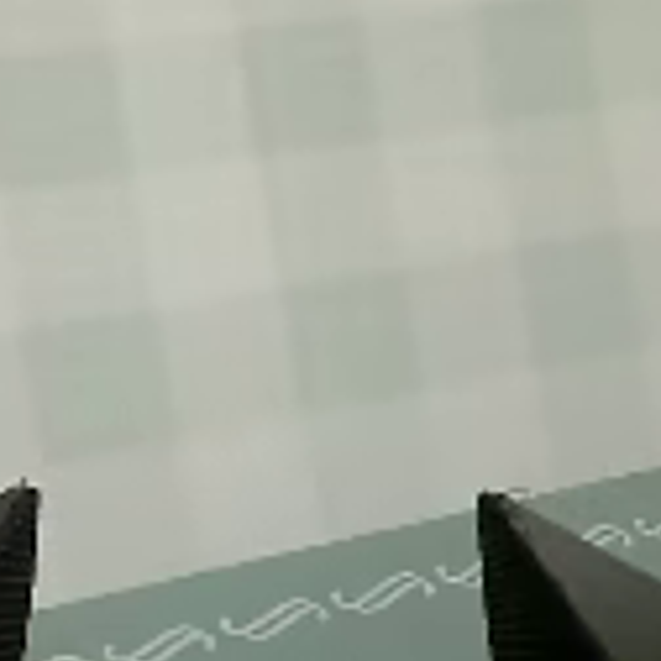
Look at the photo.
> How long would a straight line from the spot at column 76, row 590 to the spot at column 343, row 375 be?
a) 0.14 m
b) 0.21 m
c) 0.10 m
c
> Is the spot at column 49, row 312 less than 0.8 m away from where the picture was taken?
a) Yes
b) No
a
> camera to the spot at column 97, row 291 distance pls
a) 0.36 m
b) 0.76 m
a
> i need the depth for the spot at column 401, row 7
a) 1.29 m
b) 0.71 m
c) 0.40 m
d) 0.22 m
c
